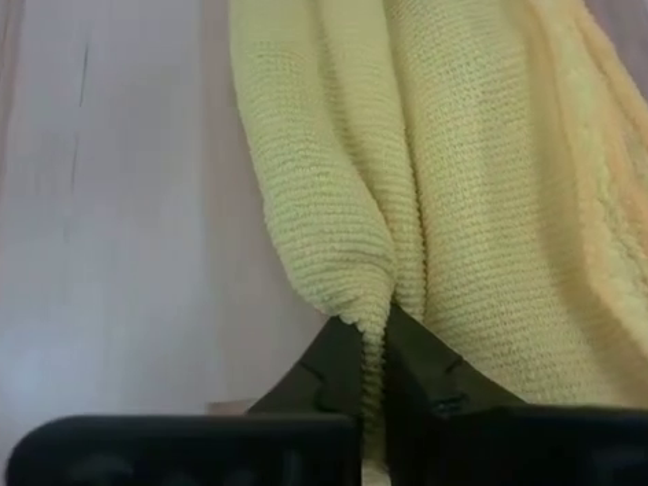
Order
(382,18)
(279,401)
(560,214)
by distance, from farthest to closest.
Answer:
(382,18) > (560,214) > (279,401)

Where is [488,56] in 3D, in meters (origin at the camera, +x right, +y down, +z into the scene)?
(0.041, -0.046, 0.112)

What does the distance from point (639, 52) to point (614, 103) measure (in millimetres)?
19

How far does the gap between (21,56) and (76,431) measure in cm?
17.1

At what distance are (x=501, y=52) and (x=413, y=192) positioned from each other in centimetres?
4.2

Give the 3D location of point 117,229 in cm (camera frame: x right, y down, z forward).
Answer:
(-6.1, -0.4, 13.0)

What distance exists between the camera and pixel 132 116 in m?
0.139

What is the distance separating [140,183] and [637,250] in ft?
0.423

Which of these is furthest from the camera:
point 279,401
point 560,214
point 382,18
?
point 382,18

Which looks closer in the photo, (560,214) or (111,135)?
(560,214)

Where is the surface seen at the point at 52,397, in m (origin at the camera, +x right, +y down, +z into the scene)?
(-0.075, 0.043, 0.120)

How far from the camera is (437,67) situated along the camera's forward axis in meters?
0.115

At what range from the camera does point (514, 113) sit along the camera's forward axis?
0.362ft

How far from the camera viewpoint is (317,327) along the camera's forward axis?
11.0 cm

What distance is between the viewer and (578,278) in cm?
9.8

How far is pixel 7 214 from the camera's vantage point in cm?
13.9

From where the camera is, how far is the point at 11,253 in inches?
5.32

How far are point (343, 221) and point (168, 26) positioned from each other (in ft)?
0.326

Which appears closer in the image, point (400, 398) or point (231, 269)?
point (400, 398)

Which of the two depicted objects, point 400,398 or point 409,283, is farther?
point 409,283

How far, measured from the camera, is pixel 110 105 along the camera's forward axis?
5.60 inches

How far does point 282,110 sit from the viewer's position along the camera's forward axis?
0.360 feet

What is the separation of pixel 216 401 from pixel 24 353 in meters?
0.061
